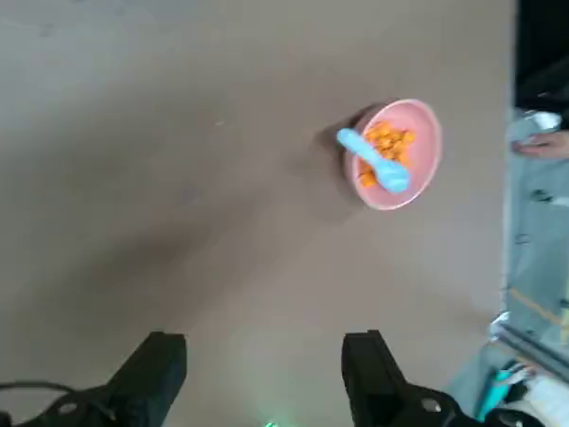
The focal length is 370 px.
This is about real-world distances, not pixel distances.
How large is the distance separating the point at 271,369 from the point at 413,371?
0.362 m

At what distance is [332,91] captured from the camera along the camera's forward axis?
0.438 metres

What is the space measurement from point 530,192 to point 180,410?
8.130 ft

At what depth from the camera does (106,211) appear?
360mm

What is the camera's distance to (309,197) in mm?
471

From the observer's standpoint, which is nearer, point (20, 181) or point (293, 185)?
point (20, 181)

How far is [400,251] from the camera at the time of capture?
595mm

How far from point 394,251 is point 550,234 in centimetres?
264.1

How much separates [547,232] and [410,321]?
2.484 metres

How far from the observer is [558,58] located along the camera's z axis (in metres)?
0.831

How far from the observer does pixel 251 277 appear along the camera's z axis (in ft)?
1.540

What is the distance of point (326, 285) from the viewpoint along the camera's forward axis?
0.539m

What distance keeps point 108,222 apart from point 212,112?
0.152m

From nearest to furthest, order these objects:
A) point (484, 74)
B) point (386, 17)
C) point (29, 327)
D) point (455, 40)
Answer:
point (29, 327) → point (386, 17) → point (455, 40) → point (484, 74)

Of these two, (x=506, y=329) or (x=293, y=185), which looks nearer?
(x=293, y=185)

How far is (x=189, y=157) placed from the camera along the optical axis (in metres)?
0.382

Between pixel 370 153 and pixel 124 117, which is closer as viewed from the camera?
pixel 124 117

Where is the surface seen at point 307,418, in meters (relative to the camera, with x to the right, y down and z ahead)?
(0.040, 0.358, 0.625)

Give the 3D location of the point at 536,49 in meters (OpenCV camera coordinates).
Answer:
(0.585, -0.381, 0.843)

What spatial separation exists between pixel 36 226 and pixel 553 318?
150.75 inches

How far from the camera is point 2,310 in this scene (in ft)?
1.127

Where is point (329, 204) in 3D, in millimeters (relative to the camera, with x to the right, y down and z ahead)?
(61, -12, 492)

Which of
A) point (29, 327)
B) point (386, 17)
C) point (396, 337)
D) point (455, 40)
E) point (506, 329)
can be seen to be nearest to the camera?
point (29, 327)
